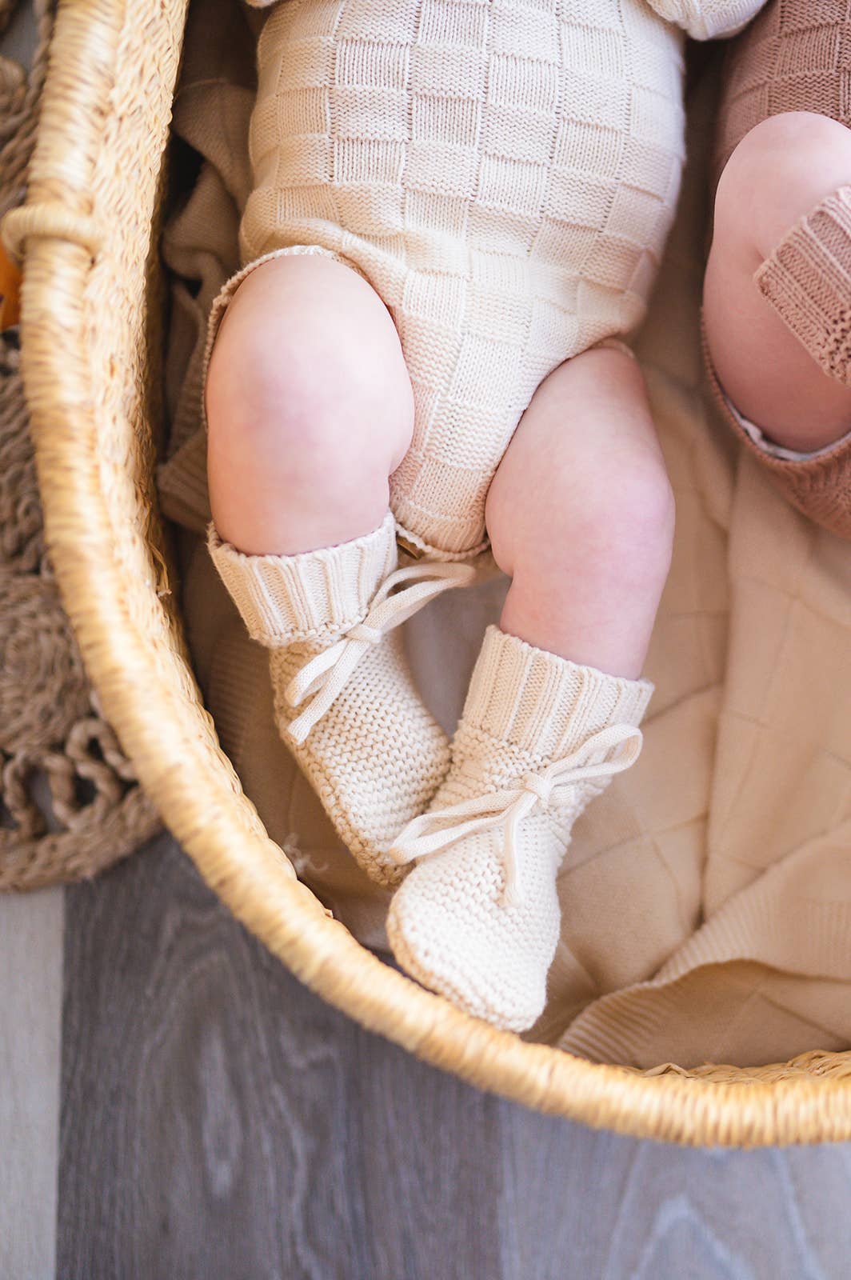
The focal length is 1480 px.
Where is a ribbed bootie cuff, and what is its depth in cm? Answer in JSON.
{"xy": [545, 697], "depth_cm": 46.6}
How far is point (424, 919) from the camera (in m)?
0.44
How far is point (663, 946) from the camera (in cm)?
52.7
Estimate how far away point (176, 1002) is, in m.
0.56
